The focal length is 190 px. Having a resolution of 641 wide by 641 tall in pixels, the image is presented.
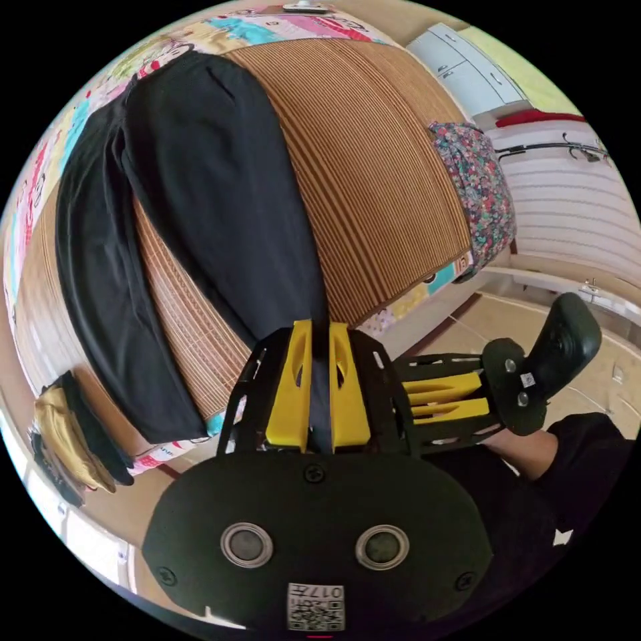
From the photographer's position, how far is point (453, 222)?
0.399 meters

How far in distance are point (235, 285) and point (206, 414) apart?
0.265 metres

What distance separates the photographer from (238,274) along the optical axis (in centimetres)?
26.7

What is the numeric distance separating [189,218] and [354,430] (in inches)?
13.76

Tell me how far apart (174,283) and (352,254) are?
0.321 meters

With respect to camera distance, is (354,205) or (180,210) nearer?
(180,210)

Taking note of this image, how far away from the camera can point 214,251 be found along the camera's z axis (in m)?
0.248

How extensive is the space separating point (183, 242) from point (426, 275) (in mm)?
512

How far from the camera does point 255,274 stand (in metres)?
0.269

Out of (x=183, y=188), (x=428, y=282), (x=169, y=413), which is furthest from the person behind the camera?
(x=428, y=282)

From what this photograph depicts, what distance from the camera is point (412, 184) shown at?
33.9 centimetres

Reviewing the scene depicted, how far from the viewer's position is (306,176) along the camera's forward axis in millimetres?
274

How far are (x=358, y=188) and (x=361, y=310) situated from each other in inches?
9.83

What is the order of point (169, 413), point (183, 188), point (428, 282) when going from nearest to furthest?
point (183, 188) < point (169, 413) < point (428, 282)

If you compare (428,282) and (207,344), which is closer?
(207,344)

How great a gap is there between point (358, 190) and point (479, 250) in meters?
0.435

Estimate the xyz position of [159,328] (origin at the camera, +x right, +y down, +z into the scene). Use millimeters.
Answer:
(-285, 1, 250)

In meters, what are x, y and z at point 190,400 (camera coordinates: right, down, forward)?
(-0.260, 0.144, 0.295)

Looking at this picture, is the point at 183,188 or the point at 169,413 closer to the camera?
the point at 183,188

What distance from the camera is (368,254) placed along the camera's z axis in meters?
0.347

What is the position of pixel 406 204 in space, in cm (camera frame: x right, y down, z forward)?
(19.1, -28.1, 34.8)

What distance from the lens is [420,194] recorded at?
0.353 m

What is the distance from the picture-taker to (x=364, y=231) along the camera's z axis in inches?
13.09
